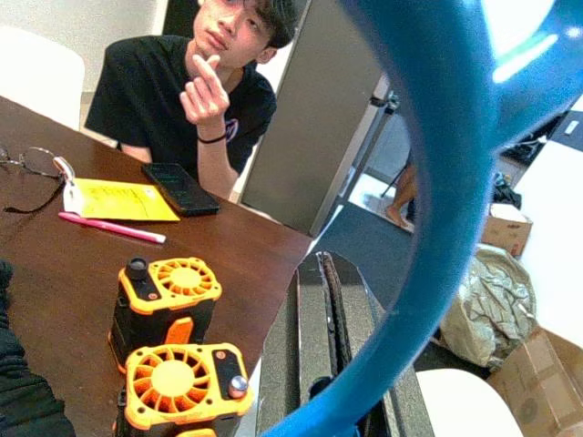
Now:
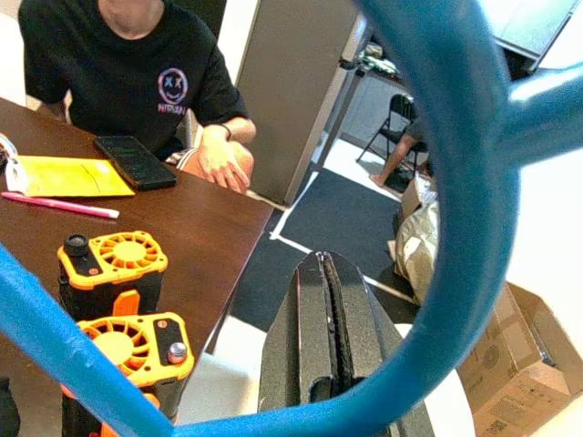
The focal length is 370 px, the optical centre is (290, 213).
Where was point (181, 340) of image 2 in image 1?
[240, 374]
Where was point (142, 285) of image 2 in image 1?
[196, 313]
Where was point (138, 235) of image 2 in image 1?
[192, 261]
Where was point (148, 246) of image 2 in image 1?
[202, 273]
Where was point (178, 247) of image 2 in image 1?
[221, 275]
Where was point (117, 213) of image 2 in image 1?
[163, 238]
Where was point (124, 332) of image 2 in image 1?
[184, 361]
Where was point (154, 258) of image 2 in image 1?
[209, 285]
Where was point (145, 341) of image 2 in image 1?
[204, 372]
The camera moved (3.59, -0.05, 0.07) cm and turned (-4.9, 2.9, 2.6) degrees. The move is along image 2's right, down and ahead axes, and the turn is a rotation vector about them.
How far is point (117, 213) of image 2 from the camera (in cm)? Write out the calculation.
Match in image 1: (163, 238)
Lens distortion: small
Corrected for the turn = (163, 238) rotated by (4.9, -2.9, -2.6) degrees = (143, 213)
Parallax in x = 143 - 117 = 26 px
Pixels from centre = 143 - 290 = -147 px
Depth = (focal length × move right - pixels from centre × move ahead) / parallax = (370 × 3.59 - (-147) × 0.07) / 26 = (1328.3 - (-10.29)) / 26 = 1338.59 / 26 = 51.5 cm
